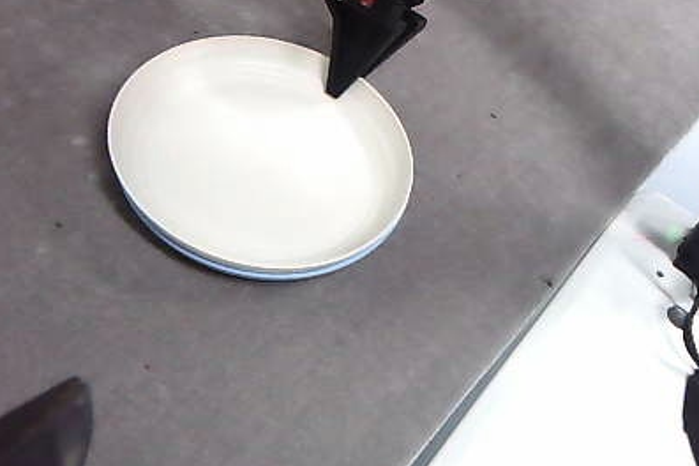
1. Is the white plate at (265,177) still farther away than 28cm along the line the tool tip is pointing? Yes or no?
yes
2. Does aligning the hand with the white plate at (265,177) involve moving right? Yes or no?
no
